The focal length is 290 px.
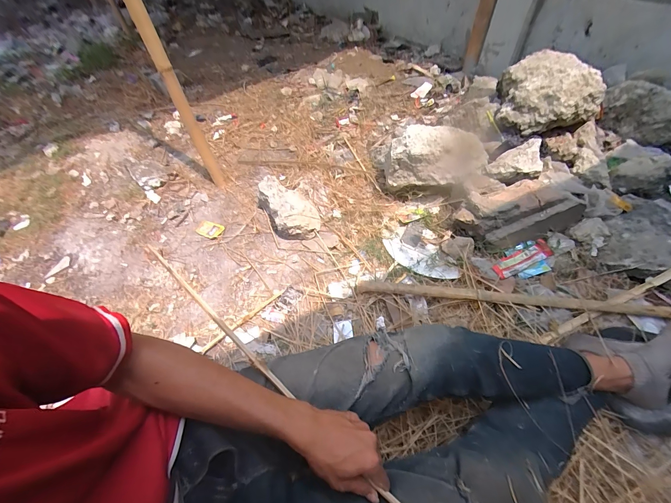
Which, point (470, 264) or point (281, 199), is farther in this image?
point (281, 199)

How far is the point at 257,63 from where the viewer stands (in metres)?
1.976

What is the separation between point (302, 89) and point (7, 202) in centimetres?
152.6

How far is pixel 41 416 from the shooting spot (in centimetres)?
24.5

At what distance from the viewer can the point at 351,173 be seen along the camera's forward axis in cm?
122.1

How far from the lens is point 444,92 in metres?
1.538

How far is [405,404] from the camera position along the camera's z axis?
473 mm

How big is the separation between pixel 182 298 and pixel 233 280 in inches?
6.55

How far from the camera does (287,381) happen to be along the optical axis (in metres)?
0.461

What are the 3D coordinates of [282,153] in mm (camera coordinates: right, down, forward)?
(-251, -465, 1384)

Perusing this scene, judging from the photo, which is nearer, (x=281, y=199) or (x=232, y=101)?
(x=281, y=199)

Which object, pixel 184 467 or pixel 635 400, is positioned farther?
pixel 635 400

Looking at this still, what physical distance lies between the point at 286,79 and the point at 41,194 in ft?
4.497

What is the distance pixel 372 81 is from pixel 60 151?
64.39 inches

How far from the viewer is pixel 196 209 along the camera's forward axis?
1184 millimetres

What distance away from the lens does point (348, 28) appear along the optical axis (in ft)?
6.120

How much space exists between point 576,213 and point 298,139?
115.1 cm

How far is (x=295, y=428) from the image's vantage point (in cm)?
36.6

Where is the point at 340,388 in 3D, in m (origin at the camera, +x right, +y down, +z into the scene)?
(0.007, 0.216, 0.460)

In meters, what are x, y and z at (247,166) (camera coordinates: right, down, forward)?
(-0.404, -0.391, 1.344)

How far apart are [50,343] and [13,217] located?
140.6 cm

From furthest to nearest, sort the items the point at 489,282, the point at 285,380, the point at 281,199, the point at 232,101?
1. the point at 232,101
2. the point at 281,199
3. the point at 489,282
4. the point at 285,380

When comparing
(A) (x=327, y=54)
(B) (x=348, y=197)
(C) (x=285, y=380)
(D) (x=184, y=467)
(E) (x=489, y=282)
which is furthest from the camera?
(A) (x=327, y=54)
